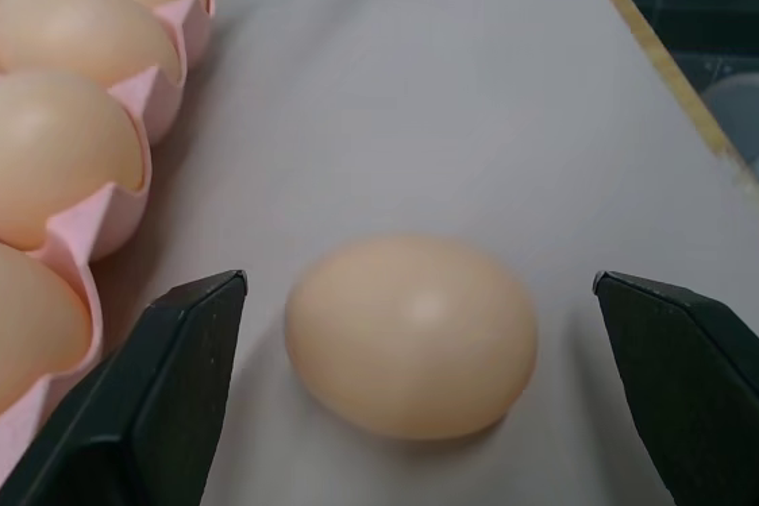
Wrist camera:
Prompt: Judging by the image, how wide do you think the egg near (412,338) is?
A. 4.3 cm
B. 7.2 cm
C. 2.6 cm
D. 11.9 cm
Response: A. 4.3 cm

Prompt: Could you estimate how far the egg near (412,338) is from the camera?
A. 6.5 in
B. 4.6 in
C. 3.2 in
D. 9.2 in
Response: C. 3.2 in

